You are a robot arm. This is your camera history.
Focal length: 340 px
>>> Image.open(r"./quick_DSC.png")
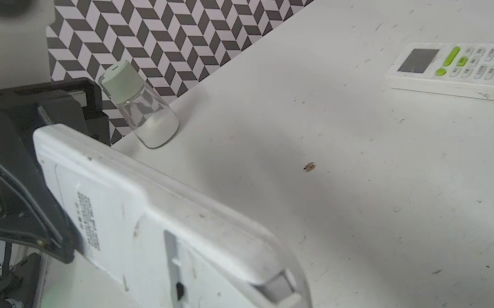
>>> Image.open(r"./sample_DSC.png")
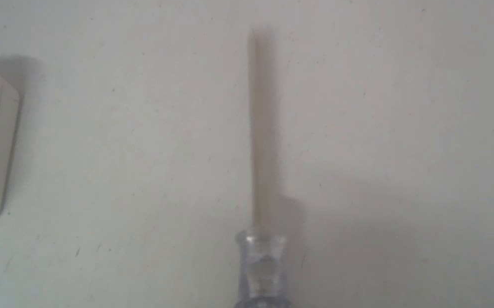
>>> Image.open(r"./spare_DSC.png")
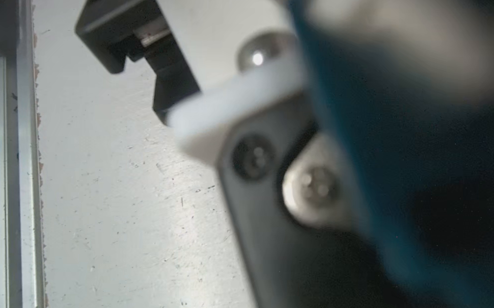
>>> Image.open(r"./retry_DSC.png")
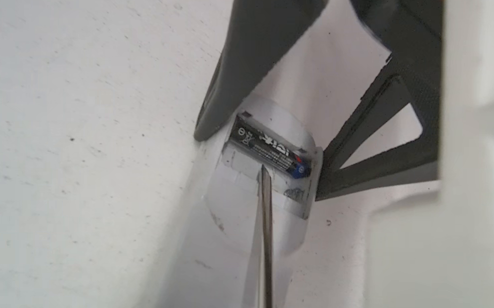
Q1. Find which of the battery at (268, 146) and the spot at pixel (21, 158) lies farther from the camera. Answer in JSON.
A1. {"result": "battery at (268, 146)"}

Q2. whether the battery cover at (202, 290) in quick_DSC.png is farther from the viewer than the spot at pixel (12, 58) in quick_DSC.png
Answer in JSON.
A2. {"result": false}

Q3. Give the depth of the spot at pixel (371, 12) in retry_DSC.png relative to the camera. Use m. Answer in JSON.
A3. {"result_m": 0.078}

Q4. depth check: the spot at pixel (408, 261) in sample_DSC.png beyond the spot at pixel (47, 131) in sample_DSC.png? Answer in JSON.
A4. {"result": false}

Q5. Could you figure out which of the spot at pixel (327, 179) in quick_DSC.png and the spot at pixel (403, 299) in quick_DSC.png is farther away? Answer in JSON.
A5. {"result": "spot at pixel (327, 179) in quick_DSC.png"}

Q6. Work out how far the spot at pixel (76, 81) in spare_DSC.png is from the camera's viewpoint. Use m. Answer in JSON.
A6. {"result_m": 0.210}

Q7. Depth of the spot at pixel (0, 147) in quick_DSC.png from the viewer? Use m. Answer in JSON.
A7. {"result_m": 0.155}

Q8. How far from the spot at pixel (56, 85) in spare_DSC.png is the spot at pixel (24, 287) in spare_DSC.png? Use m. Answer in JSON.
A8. {"result_m": 0.112}

